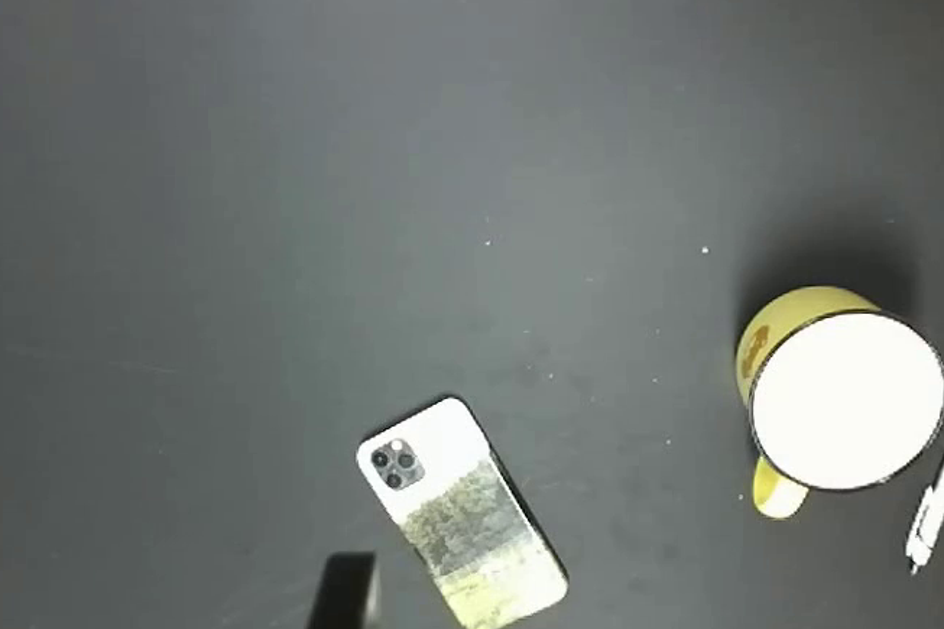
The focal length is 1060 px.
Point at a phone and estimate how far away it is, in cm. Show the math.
Location: (466, 516)
Edge pixels: (403, 419), (520, 619)
Apparent size = sqrt((520 - 403)**2 + (619 - 419)**2) = 232 px
Real size ~ 15.0 cm
Distance = focal length * real size / apparent size = 1060 * 15.0 / 232 = 68.5 cm
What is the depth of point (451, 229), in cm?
59.7
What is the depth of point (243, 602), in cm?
69.9
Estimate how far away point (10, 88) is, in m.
0.59
